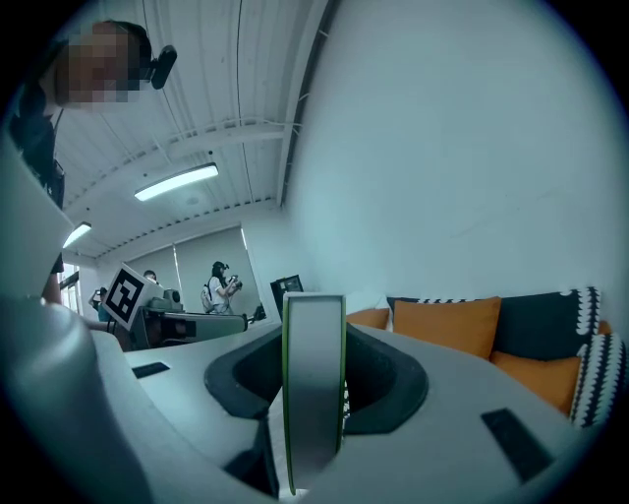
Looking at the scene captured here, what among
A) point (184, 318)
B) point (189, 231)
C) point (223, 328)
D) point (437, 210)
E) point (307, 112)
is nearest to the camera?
point (184, 318)

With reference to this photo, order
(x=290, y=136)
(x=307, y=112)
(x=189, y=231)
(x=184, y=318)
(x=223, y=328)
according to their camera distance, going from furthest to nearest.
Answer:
(x=189, y=231)
(x=290, y=136)
(x=307, y=112)
(x=223, y=328)
(x=184, y=318)

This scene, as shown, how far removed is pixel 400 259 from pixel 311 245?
1581mm

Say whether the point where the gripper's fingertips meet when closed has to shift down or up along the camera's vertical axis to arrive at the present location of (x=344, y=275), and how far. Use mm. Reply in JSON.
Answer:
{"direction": "down", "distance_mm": 200}

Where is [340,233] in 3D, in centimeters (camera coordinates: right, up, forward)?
(24.3, 17.1, 143.7)

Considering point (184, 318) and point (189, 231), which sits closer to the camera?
point (184, 318)

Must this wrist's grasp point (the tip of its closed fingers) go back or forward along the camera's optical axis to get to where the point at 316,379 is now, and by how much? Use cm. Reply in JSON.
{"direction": "back", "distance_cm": 3.6}

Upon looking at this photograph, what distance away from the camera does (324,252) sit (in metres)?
1.88

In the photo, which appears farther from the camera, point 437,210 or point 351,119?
point 351,119

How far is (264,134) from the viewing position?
152.0cm

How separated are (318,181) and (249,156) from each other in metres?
1.14

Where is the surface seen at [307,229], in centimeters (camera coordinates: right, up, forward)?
(-13.4, 33.0, 227.1)

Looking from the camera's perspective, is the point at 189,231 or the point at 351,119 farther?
the point at 189,231

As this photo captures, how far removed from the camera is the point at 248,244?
2933mm

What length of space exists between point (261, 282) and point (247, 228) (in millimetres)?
1185

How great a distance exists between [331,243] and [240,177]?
6.040 ft

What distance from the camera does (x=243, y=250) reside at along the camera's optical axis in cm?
296.7

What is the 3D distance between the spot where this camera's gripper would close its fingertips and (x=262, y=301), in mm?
3039

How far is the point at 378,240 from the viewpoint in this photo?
982 mm

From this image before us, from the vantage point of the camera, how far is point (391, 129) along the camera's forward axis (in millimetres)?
631

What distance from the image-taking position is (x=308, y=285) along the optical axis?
9.598 ft

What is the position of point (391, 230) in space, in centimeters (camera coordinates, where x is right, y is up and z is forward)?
(47.1, 12.6, 85.8)

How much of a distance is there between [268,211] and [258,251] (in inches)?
37.19

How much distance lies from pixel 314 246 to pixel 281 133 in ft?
5.29

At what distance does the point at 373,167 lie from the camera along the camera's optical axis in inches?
33.52

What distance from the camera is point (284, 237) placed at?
10.302 feet

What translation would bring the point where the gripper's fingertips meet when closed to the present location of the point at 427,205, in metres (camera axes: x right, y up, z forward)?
(0.544, 0.275, 0.495)
